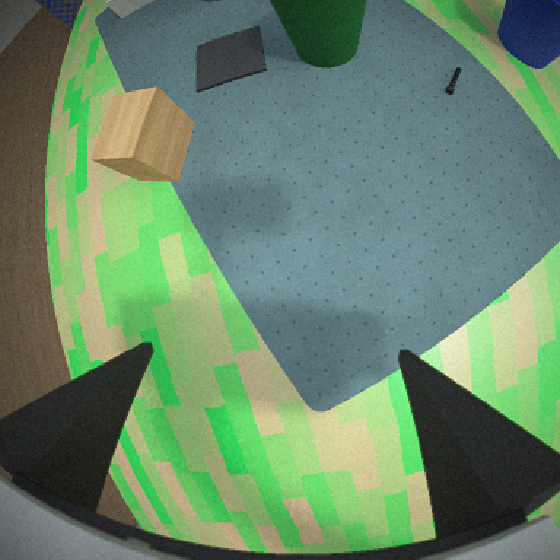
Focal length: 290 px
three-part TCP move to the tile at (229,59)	left 1.7 inches, up 6.2 inches, forward 5.7 inches
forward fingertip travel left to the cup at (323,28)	3.3 inches
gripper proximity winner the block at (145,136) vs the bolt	the block
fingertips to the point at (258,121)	left 0.7 inches, up 3.8 inches, forward 4.5 inches
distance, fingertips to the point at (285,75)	7.4 inches
